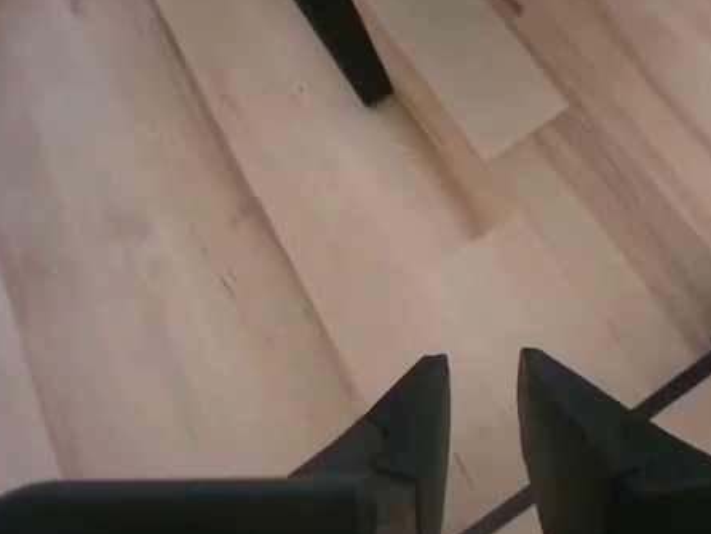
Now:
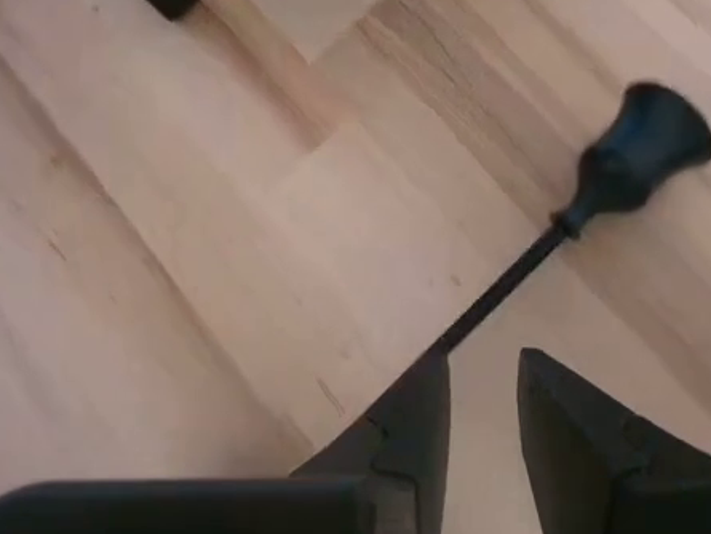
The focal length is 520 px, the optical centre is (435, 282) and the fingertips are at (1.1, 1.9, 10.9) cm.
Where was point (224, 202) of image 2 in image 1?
[387, 271]
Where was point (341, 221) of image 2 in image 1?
[495, 306]
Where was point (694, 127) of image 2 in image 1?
out of view
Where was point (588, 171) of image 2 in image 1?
out of view
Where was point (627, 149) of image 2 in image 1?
out of view
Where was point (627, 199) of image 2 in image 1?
out of view
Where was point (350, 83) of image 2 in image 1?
[520, 184]
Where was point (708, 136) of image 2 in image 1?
out of view
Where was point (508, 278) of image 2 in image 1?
[660, 392]
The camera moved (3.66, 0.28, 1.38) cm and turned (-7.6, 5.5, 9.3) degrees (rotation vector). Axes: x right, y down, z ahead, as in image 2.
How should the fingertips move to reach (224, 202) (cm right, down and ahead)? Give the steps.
In image 1: (387, 271)
Lens distortion: small
With the camera's turn undone = (387, 271) rotated by (7.6, -5.5, -9.3) degrees = (329, 213)
Parallax in x = 329 − 224 = 105 px
Pixels from centre = 329 − 435 = -106 px
Depth = (focal length × move right − pixels from centre × move ahead) ÷ parallax = (520 × 3.66 − (-106) × 1.38) ÷ 105 = (1903.2 − (-146.28)) ÷ 105 = 2049.48 ÷ 105 = 19.5 cm
Right of the camera = (x − centre x) × depth ÷ focal length = (224 − 435) × 19.5 ÷ 520 = -7.9 cm
Down from the camera = (y − centre y) × depth ÷ focal length = (202 − 282) × 19.5 ÷ 520 = -3.0 cm
From the fingertips = (right, down, depth) − fingertips = (-7.9, -3.0, 19.5) − (1.1, 1.9, 10.9) = (-9.0, -4.9, 8.6) cm
Between the fingers? no
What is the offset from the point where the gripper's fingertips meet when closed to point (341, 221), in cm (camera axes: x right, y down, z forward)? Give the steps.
In image 1: (495, 306)
Lens distortion: small
With the camera's turn undone = (495, 306) rotated by (7.6, -5.5, -9.3) degrees = (443, 231)
Parallax in x = 443 − 341 = 102 px
Pixels from centre = 443 − 435 = 8 px
Depth = (focal length × move right − pixels from centre × move ahead) ÷ parallax = (520 × 3.66 − 8 × 1.38) ÷ 102 = (1903.2 − 11.04) ÷ 102 = 1892.16 ÷ 102 = 18.6 cm
Right of the camera = (x − centre x) × depth ÷ focal length = (341 − 435) × 18.6 ÷ 520 = -3.4 cm
Down from the camera = (y − centre y) × depth ÷ focal length = (221 − 282) × 18.6 ÷ 520 = -2.2 cm
From the fingertips = (right, down, depth) − fingertips = (-3.4, -2.2, 18.6) − (1.1, 1.9, 10.9) = (-4.5, -4.1, 7.7) cm
Between the fingers? no
